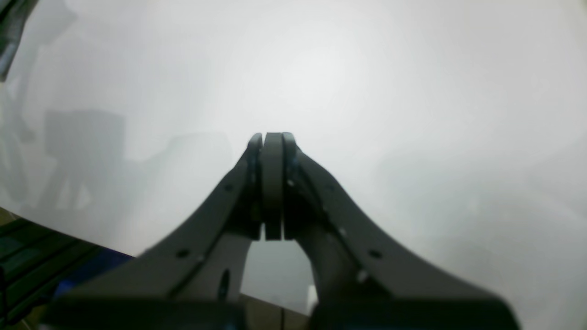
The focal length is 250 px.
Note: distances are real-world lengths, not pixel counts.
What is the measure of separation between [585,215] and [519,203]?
48 mm

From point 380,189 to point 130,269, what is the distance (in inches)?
6.11

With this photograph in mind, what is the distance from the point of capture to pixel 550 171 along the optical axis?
0.167 metres

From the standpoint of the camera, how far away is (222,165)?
6.89 inches

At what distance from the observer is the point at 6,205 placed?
185mm

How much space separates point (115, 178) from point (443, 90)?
0.759 feet

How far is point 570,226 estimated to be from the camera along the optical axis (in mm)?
174

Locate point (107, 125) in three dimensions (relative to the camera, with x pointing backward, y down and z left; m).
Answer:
(-0.171, -0.027, 0.128)

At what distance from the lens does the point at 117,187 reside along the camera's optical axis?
180 millimetres

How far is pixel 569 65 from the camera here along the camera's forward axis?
0.155 m

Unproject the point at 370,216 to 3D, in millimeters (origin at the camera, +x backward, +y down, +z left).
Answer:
(-179, 36, -54)

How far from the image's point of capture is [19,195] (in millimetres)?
184

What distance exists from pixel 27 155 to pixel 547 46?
0.356 metres

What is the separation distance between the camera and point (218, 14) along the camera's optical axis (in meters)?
0.156

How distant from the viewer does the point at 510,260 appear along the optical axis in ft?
0.601

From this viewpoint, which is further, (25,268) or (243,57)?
(25,268)

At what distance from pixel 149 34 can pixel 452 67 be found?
0.633 ft

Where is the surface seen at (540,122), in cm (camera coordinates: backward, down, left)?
(-16.2, -2.8, -16.1)

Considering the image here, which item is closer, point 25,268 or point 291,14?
point 291,14

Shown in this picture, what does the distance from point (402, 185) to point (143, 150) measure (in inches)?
7.15
